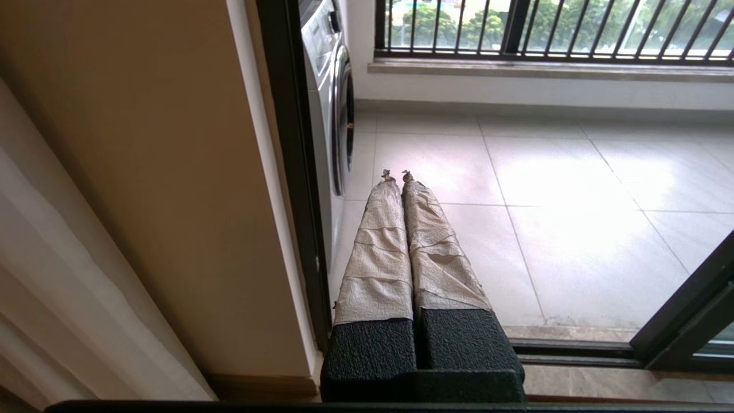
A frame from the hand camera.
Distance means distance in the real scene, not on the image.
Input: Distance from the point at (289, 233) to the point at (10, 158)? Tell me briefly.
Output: 0.453 m
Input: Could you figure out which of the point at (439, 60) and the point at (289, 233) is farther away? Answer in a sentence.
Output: The more distant is the point at (439, 60).
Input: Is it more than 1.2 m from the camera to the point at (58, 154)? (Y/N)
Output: N
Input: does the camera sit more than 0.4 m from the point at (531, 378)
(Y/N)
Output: Y
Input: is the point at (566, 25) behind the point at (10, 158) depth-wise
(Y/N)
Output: Y
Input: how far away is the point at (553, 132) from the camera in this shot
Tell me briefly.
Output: 2.066 m from the camera.
